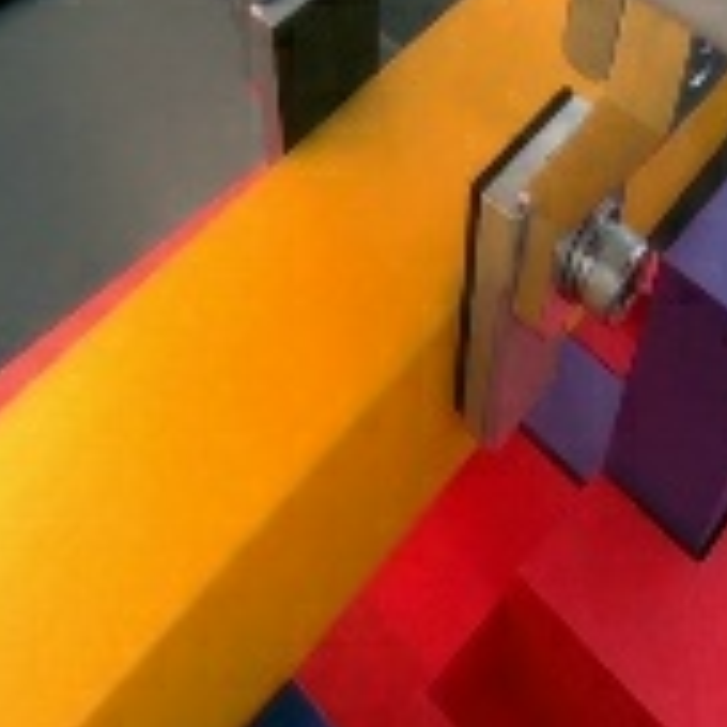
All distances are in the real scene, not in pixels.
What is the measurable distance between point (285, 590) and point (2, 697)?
1.52 inches

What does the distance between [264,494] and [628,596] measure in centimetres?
12.6

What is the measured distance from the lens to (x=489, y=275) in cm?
11.3

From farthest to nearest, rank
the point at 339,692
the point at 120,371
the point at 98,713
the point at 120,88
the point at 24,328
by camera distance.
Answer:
the point at 120,88 > the point at 24,328 > the point at 339,692 > the point at 120,371 > the point at 98,713

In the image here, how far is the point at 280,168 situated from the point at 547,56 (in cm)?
5.0

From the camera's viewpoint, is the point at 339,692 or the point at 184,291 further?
the point at 339,692

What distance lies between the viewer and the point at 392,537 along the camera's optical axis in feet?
0.453

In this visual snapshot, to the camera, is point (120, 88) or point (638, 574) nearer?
point (638, 574)

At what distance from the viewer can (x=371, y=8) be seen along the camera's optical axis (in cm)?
14.2

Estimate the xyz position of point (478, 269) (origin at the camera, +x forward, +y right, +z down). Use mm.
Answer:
(114, 15, -9)

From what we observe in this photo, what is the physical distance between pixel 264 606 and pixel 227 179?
268 mm

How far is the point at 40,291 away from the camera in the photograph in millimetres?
331

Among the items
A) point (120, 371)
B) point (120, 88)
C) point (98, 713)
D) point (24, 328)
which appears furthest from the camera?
point (120, 88)

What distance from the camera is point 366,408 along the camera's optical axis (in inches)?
4.44

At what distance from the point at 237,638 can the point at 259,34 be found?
6.9 centimetres

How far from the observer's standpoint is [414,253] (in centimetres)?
12.6

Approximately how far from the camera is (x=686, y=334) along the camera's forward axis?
18.4 cm

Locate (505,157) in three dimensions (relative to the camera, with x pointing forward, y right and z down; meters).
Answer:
(0.112, 0.019, -0.020)

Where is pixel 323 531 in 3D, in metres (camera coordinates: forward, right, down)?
(0.118, -0.006, 0.018)

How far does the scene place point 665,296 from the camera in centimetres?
18.5

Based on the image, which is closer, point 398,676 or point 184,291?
point 184,291

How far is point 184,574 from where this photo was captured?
0.101 meters

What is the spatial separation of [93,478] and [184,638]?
2.0cm
